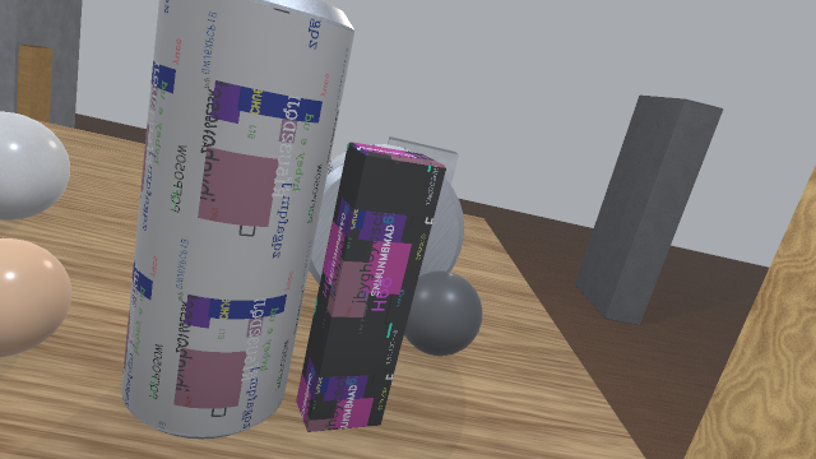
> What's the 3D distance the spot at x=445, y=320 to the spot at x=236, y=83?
roughly 5 inches
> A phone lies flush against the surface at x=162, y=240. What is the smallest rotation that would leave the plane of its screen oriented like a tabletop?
roughly 90 degrees
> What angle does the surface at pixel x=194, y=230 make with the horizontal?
roughly 90 degrees
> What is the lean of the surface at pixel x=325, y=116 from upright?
roughly 1 degree
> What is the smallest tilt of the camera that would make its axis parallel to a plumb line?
roughly 75 degrees
